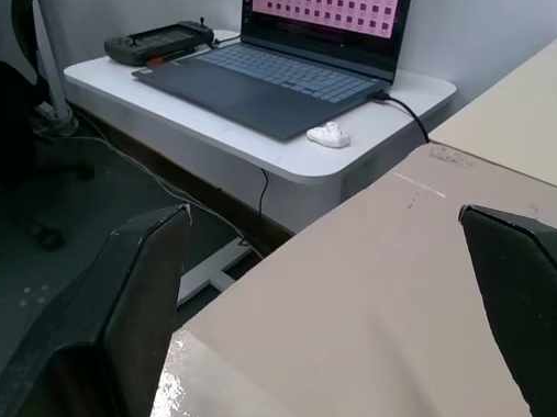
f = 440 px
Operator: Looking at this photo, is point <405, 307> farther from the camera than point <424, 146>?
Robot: no
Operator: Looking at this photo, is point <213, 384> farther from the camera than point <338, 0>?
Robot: no
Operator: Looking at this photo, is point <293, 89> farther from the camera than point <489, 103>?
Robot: yes
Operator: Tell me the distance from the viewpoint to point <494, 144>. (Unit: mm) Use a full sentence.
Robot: In this image, the depth of point <494, 144> is roughly 345 millimetres.
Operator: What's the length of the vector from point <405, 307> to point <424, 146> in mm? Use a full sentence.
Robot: Measured point to point, point <405, 307> and point <424, 146> are 169 millimetres apart.
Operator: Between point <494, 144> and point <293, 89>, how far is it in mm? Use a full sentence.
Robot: distance from point <293, 89> to point <494, 144> is roughly 336 millimetres
